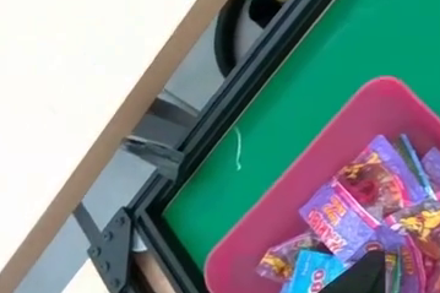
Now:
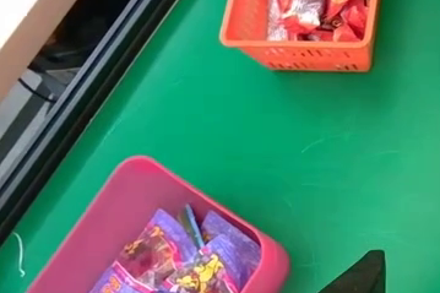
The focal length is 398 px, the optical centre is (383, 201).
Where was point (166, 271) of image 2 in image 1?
[392, 207]
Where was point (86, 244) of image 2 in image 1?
[316, 160]
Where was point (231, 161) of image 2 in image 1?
out of view
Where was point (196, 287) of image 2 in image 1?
[419, 231]
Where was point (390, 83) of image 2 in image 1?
out of view
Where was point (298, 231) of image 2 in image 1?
out of view
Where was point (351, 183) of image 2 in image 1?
out of view
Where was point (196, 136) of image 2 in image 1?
[423, 60]
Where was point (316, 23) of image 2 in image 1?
out of view
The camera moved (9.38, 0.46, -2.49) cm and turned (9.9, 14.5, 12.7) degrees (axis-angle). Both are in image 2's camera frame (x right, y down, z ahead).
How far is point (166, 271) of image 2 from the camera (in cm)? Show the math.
In image 1: (392, 207)
Lens distortion: small
Without the rotation = (392, 207) rotated by (-9.9, -14.5, -12.7) degrees = (299, 287)
Shift in x = 299 - 166 = 133 px
Pixels from centre = 299 - 383 = -84 px
Depth = (focal length * move right - pixels from centre * move ahead) / shift = (398 * 9.38 - (-84) * (-2.49)) / 133 = (3733.24 - 209.16) / 133 = 3524.08 / 133 = 26.5 cm
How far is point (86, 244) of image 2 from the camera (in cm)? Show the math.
In image 1: (316, 160)
Lens distortion: small
Without the rotation = (316, 160) rotated by (-9.9, -14.5, -12.7) degrees = (206, 257)
Shift in x = 206 - 86 = 120 px
Pixels from centre = 206 - 383 = -177 px
Depth = (focal length * move right - pixels from centre * move ahead) / shift = (398 * 9.38 - (-177) * (-2.49)) / 120 = (3733.24 - 440.73) / 120 = 3292.51 / 120 = 27.4 cm
